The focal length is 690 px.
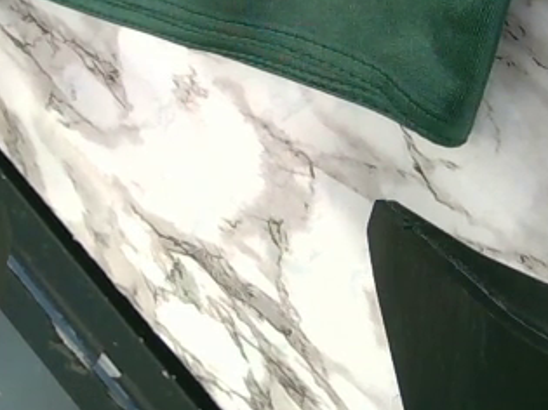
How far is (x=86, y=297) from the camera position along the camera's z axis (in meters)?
0.379

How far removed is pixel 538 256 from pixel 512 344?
119 mm

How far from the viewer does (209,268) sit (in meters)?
0.291

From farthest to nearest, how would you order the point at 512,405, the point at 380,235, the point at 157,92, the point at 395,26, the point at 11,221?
the point at 11,221 > the point at 157,92 > the point at 395,26 > the point at 380,235 > the point at 512,405

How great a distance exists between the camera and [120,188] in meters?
0.301

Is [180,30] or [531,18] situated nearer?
[531,18]

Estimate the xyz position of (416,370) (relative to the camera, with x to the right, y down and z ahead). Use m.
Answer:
(0.025, 0.029, 0.125)

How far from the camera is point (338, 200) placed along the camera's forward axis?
22.8cm

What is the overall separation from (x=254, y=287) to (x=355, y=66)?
117 millimetres

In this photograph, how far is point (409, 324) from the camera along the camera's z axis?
0.129 metres

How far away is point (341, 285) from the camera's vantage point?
249mm

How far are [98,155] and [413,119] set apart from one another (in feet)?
0.523

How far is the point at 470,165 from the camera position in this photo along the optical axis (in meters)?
0.193

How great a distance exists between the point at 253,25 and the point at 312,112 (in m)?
0.033

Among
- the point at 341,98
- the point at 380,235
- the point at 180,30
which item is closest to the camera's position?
the point at 380,235

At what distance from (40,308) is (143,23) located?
9.56 inches

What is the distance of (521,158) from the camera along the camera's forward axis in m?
0.183

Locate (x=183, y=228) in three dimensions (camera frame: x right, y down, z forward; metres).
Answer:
(-0.038, 0.010, 0.288)

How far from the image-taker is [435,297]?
0.113 m

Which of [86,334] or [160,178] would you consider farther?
[86,334]

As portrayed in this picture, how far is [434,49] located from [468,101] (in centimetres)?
1.6

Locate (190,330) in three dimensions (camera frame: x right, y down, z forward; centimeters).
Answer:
(-4.0, 5.9, 32.7)

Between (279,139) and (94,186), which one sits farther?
(94,186)
